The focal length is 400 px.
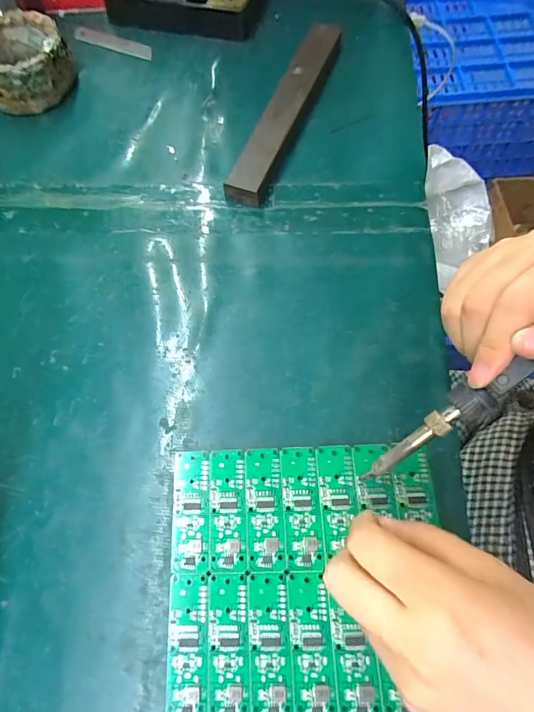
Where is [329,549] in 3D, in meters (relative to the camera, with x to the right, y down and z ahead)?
(0.035, 0.109, 0.218)

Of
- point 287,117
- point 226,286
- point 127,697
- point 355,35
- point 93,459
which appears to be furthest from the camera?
point 355,35

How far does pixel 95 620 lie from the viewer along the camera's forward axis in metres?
0.212

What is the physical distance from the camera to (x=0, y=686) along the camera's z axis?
19.7 cm

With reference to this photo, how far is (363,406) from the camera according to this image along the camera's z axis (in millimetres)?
264

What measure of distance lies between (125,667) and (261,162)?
0.352 m

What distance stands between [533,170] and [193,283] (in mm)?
1046

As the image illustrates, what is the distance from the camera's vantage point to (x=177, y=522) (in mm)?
224

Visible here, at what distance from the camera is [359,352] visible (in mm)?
280

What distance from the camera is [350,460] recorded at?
238 mm

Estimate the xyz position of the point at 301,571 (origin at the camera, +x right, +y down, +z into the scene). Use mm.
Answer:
(19, 119, 213)

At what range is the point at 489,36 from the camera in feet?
3.061

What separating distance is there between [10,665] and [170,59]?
505mm

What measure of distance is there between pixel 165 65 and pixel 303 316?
0.991 feet

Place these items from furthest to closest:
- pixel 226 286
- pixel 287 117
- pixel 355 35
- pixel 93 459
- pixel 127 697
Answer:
pixel 355 35
pixel 287 117
pixel 226 286
pixel 93 459
pixel 127 697

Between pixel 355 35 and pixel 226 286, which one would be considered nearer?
pixel 226 286

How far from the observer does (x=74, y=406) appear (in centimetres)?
26.5

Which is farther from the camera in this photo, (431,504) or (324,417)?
(324,417)

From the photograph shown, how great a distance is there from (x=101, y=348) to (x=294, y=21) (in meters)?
0.384

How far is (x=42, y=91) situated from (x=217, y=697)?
0.483 m

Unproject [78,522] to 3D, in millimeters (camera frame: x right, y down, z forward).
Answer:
(-117, 103, 234)

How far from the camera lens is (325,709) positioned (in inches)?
7.32

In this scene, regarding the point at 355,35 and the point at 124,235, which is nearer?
the point at 124,235
